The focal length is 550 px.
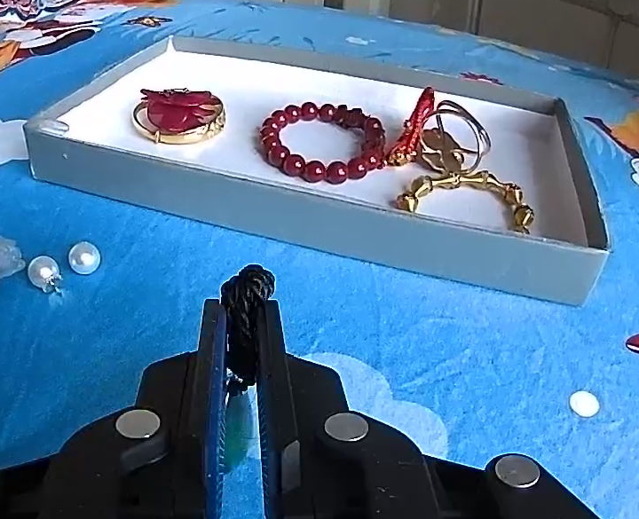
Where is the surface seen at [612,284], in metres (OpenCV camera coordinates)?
(0.147, 0.016, 0.246)

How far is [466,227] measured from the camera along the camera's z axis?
0.716ft

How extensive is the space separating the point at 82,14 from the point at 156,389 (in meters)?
0.553

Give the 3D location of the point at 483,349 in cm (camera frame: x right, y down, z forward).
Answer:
(6.6, 3.7, 21.1)

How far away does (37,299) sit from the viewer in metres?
0.208

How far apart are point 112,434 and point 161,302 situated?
0.489ft

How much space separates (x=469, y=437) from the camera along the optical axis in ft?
0.588

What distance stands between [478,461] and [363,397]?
0.047 meters

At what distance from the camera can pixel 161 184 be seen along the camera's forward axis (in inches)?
9.75

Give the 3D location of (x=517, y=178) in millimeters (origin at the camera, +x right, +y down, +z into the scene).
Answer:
(119, -44, 308)

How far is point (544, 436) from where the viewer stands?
18.0cm

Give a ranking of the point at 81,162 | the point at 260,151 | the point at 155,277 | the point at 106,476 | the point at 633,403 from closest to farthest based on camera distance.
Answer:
the point at 106,476 → the point at 633,403 → the point at 155,277 → the point at 81,162 → the point at 260,151

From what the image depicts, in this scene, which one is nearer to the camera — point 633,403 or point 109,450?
point 109,450

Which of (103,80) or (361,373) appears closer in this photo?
(361,373)

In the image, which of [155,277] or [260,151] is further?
[260,151]

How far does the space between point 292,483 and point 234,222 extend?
19.0 centimetres

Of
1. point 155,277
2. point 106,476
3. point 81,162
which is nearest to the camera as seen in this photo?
point 106,476

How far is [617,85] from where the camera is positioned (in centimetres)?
47.5

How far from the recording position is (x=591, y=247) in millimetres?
232

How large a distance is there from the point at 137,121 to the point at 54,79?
134 mm

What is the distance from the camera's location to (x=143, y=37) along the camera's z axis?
0.460 metres

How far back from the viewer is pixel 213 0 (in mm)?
543

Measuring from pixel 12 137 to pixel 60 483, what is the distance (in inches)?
12.51
